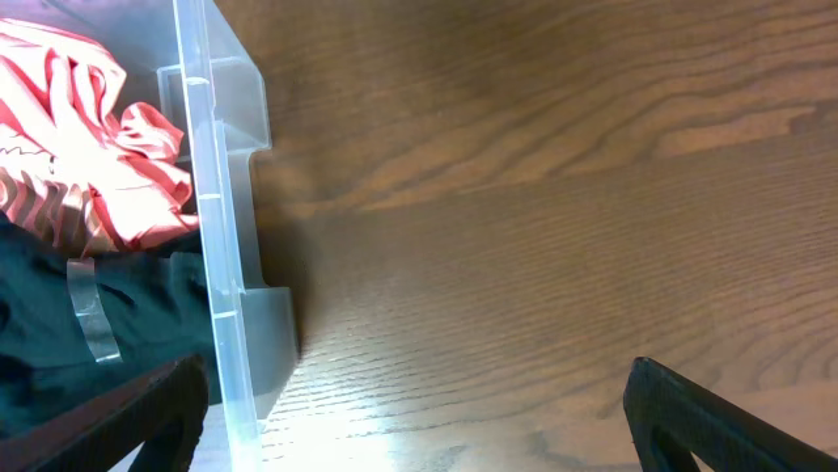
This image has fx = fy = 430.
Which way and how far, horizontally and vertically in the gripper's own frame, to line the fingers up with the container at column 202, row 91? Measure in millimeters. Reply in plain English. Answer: The sideways and vertical offset from the gripper's axis to the container at column 202, row 91 is 96 mm left and 51 mm up.
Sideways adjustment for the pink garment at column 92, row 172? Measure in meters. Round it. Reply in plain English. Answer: I need to move sideways to line up with the pink garment at column 92, row 172, and the move is 0.20 m left.
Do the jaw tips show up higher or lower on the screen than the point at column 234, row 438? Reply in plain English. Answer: The jaw tips are higher in the picture.
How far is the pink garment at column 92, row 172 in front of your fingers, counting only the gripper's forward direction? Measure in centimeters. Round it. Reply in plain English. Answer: Depth-wise, along the approach, the pink garment at column 92, row 172 lies in front of the fingers by 17 cm.
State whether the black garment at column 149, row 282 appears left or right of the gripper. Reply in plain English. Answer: To bring the tool in line with the black garment at column 149, row 282, nudge it left.
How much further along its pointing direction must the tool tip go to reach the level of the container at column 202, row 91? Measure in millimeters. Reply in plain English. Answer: In the gripper's forward direction, the gap from the tips to the container at column 202, row 91 measures 125 mm.
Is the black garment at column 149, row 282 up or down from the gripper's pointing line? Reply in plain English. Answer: For pointing at the black garment at column 149, row 282, the required vertical shift in the end effector's frame is down.
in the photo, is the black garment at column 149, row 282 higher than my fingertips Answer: Yes.
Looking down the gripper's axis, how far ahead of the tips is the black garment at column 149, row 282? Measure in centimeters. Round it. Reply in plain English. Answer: Moving straight along its axis, the tool tip reaches the level of the black garment at column 149, row 282 after 13 cm.
